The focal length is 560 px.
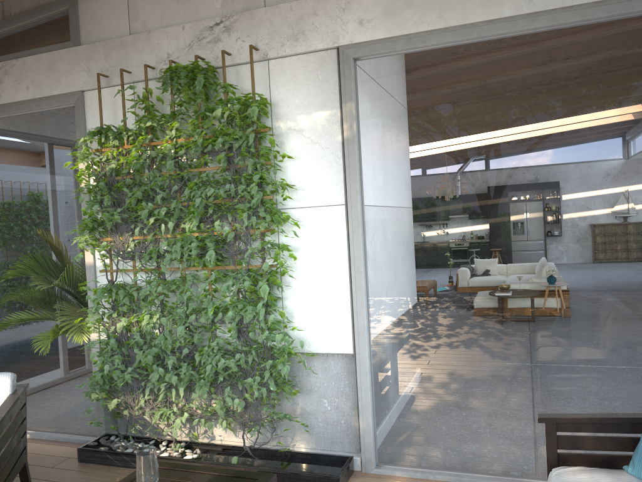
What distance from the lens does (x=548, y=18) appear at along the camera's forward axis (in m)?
3.01

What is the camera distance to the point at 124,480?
2.64 metres

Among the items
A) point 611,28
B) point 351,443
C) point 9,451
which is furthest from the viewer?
point 351,443

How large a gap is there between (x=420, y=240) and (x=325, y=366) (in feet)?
3.41

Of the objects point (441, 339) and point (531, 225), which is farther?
point (441, 339)

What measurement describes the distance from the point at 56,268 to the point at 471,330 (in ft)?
10.3

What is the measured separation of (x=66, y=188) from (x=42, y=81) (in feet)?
2.70

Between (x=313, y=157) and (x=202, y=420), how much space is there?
1.90 m

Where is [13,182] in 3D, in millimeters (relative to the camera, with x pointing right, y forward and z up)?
(-2449, 4428, 467)

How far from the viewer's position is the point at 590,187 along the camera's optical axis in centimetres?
301

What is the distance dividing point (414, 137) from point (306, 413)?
1.92 m

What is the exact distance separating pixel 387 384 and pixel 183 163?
194 cm

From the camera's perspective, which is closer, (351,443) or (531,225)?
(531,225)

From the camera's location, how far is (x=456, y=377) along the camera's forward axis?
3304 mm

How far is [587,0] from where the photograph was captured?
9.59 ft

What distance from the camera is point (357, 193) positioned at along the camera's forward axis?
135 inches

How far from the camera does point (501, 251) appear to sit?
319cm

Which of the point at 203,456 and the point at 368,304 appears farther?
the point at 203,456

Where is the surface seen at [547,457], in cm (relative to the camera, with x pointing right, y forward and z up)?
(108, 264, -102)

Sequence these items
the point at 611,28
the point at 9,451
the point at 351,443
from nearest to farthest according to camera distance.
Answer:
the point at 611,28
the point at 9,451
the point at 351,443

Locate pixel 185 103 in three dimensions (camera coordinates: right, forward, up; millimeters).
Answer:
(-908, 3720, 921)

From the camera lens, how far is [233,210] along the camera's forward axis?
140 inches

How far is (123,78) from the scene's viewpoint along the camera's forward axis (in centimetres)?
395
